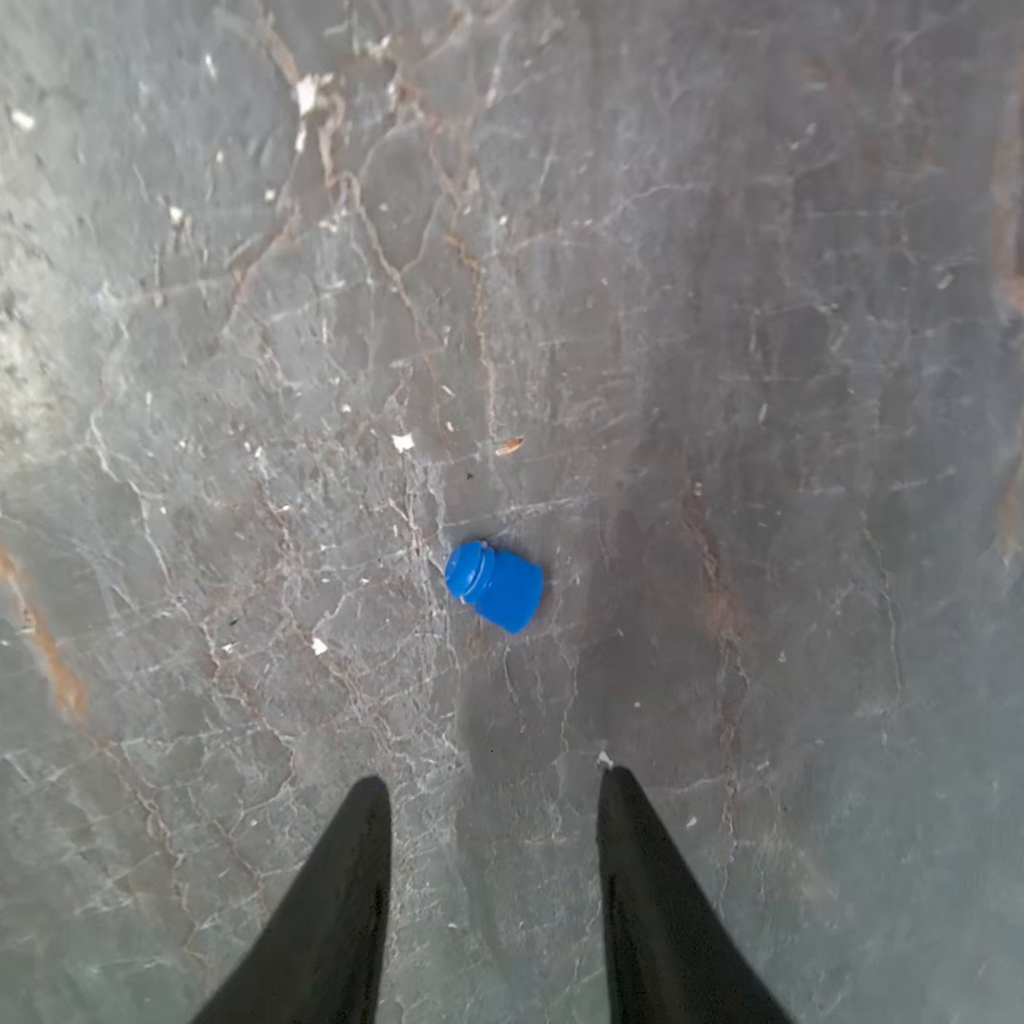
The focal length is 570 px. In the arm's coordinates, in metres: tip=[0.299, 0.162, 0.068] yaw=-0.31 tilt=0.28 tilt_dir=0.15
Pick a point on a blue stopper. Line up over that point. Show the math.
Blue stopper: pixel (495, 581)
Spot straight below the gripper: (432, 629)
Offset right in the picture ≈ 0.015 m
Offset up in the picture ≈ 0.013 m
Picture right, in the arm's axes = (cos(yaw), sin(yaw)) = (cos(-0.31), sin(-0.31)) = (0.952, -0.305)
Picture up, in the arm's axes = (-sin(yaw), cos(yaw)) = (0.305, 0.952)
Move = offset right · picture right + offset up · picture up = 0.015 · (0.952, -0.305) + 0.013 · (0.305, 0.952) = (0.018, 0.008) m
New position = tip + move = (0.299, 0.162) + (0.018, 0.008) = (0.317, 0.170) m
Length of the move = √(0.018² + 0.008²) = 0.01970 m
Lined up before the move (within 0.02 m)? 0.01970 < 0.02, so yes
